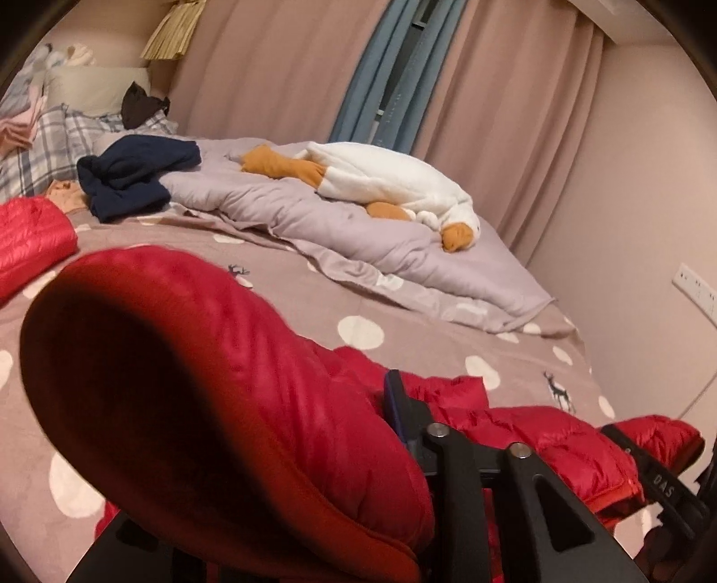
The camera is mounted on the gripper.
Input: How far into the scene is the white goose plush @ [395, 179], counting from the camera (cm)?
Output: 66.6 cm.
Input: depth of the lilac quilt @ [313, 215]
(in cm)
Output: 50.9 cm.
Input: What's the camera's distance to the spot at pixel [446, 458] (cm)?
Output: 6.3 cm.
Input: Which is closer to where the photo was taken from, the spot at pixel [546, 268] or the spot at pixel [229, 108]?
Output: The spot at pixel [229, 108].
